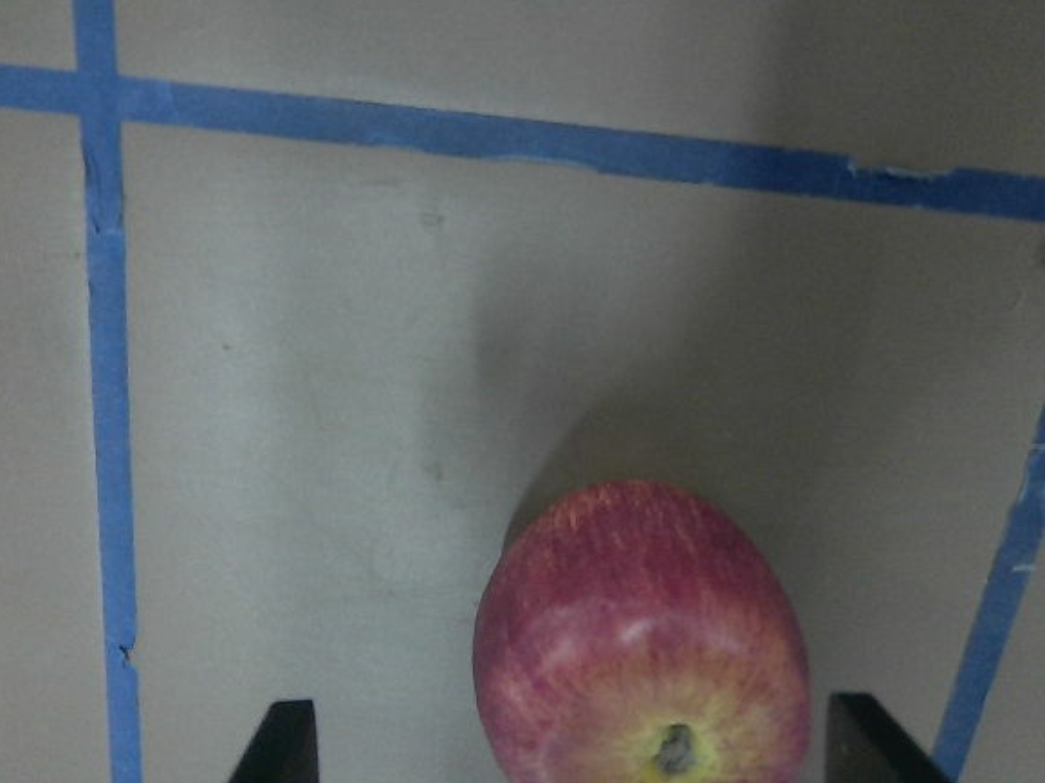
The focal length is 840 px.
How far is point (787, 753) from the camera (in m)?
0.169
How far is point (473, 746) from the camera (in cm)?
24.8
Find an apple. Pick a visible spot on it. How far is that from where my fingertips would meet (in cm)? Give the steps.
Where the fingertips would meet: pixel (566, 714), depth ≈ 16.0 cm
Apple: pixel (643, 673), depth ≈ 16.2 cm
Ahead = object depth − fingertip depth = 16.2 − 16.0 = 0.2 cm
Right of the fingertips ≈ 1.5 cm
Down from the fingertips ≈ -0.7 cm
Straight-line distance = √(ahead² + right² + down²) = √(0.2² + 1.5² + (-0.7)²) = 1.7 cm
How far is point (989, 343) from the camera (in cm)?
19.9
